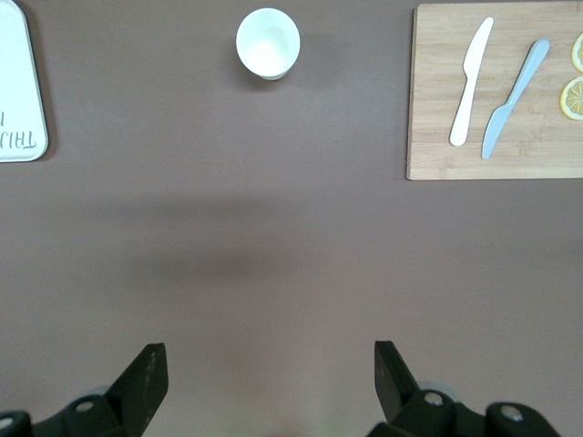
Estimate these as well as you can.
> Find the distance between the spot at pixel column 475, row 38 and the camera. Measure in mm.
The spot at pixel column 475, row 38 sits about 477 mm away.
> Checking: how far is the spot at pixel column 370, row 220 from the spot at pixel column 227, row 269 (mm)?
About 236 mm.
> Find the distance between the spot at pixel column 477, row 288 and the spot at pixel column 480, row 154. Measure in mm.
roughly 215 mm
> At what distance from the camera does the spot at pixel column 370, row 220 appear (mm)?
The depth is 543 mm.
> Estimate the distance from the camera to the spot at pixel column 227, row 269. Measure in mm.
Close to 557 mm.
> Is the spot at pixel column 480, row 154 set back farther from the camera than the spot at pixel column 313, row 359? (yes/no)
no
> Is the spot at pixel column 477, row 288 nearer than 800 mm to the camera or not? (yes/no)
yes
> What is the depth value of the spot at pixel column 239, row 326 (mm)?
I'd estimate 576 mm.
